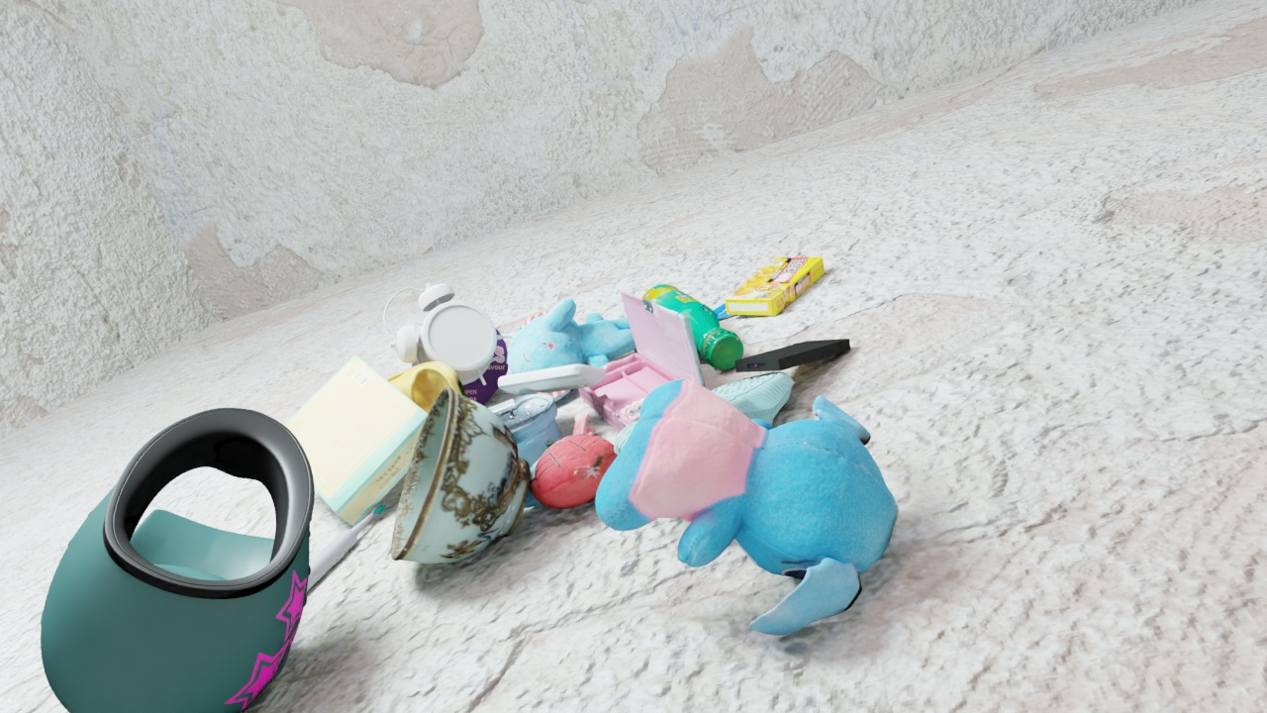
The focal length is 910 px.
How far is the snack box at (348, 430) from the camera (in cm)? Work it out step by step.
Edge pixels: (412, 400), (317, 495)
Actual size ≈ 15.5 cm
Size in pixels = √((412 − 317)² + (495 − 400)²) = 134 px
Depth = focal length × actual size / size in pixels = 910 × 15.5 / 134 = 105.3 cm
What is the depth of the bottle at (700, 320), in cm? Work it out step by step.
Edge pixels: (655, 285), (734, 368)
Actual size ≈ 14.0 cm
Size in pixels = √((734 − 655)² + (368 − 285)²) = 115 px
Depth = focal length × actual size / size in pixels = 910 × 14.0 / 115 = 110.8 cm
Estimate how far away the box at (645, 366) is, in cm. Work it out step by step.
Edge pixels: (669, 309), (616, 432)
Actual size ≈ 14.8 cm
Size in pixels = √((669 − 616)² + (432 − 309)²) = 134 px
Depth = focal length × actual size / size in pixels = 910 × 14.8 / 134 = 100.5 cm
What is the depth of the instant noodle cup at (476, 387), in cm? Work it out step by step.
Edge pixels: (416, 363), (507, 363)
Actual size ≈ 12.8 cm
Size in pixels = 507 − 416 = 91 px
Depth = focal length × actual size / size in pixels = 910 × 12.8 / 91 = 128.0 cm
